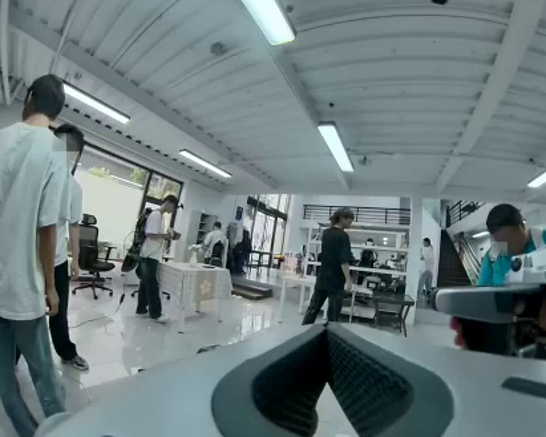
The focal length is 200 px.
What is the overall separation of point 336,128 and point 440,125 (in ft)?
4.316

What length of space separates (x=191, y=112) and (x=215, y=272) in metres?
2.221

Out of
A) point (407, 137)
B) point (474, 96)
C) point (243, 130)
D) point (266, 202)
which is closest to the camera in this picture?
point (474, 96)

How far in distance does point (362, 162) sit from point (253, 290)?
139.94 inches

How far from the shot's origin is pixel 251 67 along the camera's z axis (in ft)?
5.858

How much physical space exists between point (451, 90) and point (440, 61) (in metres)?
0.383

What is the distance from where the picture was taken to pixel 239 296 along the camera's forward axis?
4.199 metres

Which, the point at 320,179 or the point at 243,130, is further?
the point at 320,179

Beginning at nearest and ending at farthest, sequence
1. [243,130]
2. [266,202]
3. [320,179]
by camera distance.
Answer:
[243,130] < [320,179] < [266,202]

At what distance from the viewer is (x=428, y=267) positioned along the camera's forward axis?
3.954 m

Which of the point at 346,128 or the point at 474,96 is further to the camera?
the point at 346,128

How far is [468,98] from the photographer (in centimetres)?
123.2

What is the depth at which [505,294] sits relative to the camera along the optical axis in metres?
0.083

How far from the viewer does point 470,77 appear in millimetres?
1022

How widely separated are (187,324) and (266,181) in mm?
3346

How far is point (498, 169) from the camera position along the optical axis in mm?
1955

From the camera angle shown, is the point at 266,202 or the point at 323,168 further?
the point at 266,202

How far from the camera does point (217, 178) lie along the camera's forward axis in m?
5.413

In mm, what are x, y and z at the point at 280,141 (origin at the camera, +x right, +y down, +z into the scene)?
(97, -1221, 3118)

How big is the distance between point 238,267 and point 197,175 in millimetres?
2589

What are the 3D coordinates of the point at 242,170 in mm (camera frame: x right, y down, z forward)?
(-679, -1038, 4431)

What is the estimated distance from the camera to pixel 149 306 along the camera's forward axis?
2308mm

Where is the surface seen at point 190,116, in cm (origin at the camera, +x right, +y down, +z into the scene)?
(-124.0, -147.2, 279.5)
